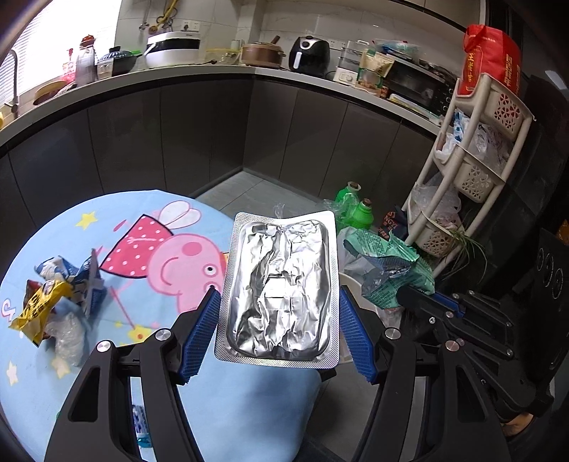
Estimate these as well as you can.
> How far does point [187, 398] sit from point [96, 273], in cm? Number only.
18.0
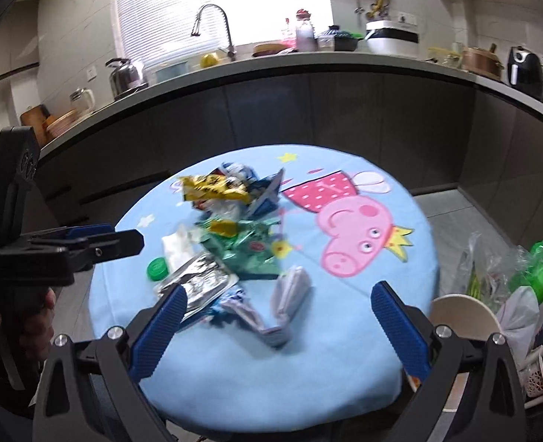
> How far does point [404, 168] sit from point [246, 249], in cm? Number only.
113.1
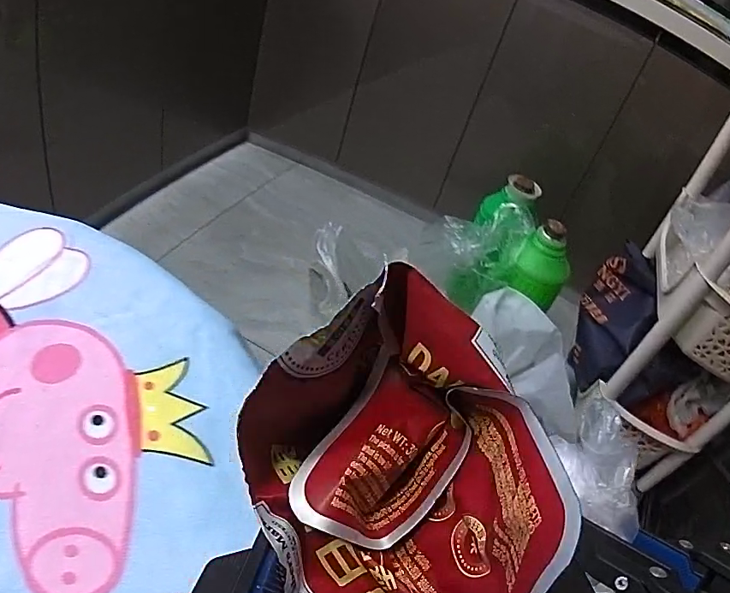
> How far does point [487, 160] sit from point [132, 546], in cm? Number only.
119.5
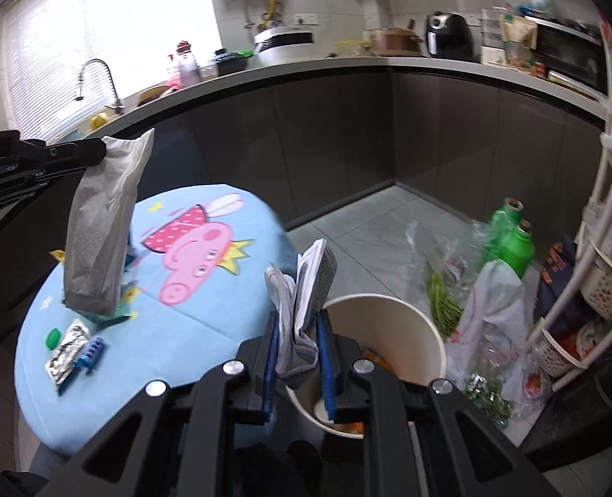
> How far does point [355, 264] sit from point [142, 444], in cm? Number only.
105.2
